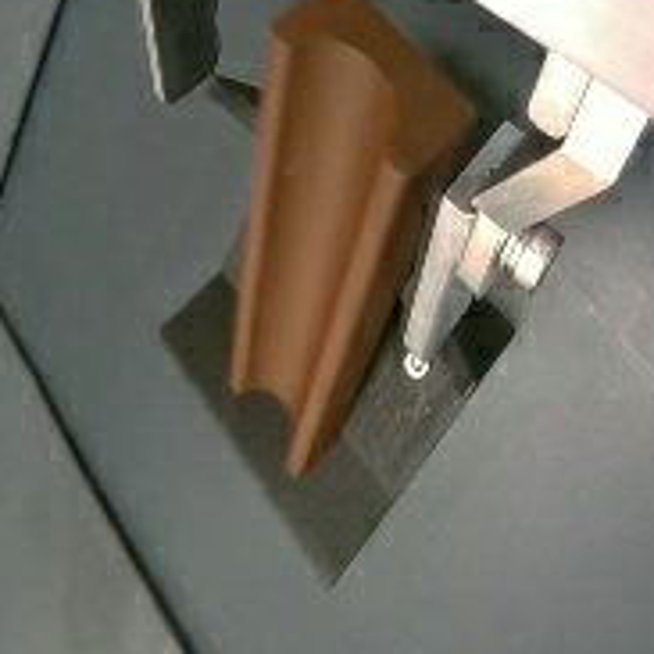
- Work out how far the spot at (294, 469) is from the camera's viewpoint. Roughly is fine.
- About 24 cm.
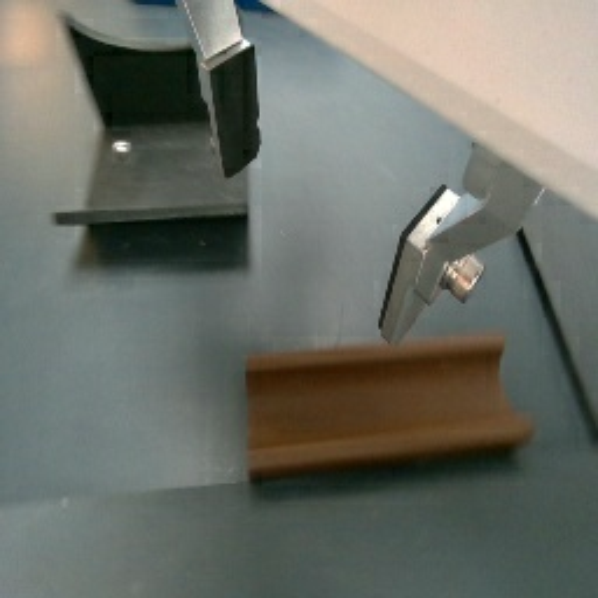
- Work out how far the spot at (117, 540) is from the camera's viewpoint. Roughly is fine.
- About 17 cm.
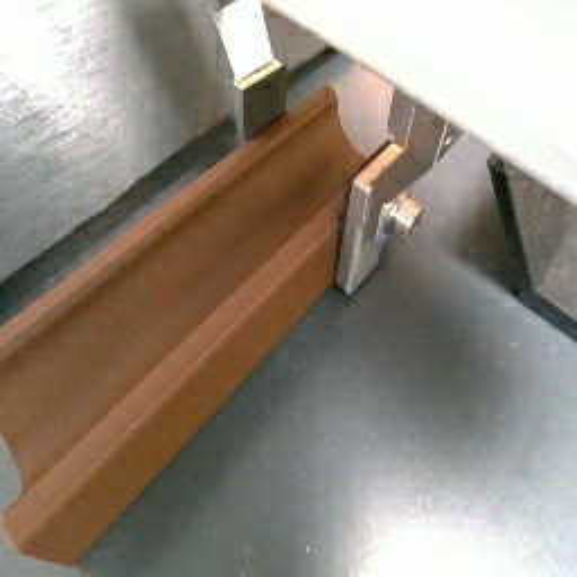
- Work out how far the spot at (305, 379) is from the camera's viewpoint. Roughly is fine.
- About 12 cm.
